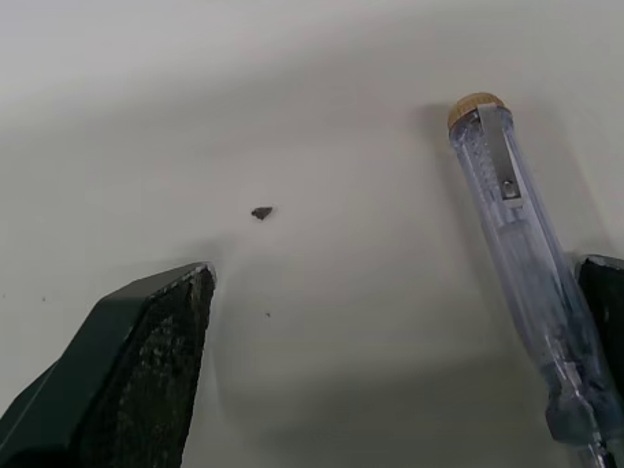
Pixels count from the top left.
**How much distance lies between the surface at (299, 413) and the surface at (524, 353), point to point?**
Approximately 1.7 in.

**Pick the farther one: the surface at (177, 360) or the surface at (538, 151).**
The surface at (538, 151), it's more distant.

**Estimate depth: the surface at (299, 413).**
About 3.8 in from the camera.

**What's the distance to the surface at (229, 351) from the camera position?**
I'd say 4.0 in.

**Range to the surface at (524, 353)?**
Its depth is about 3.8 in.

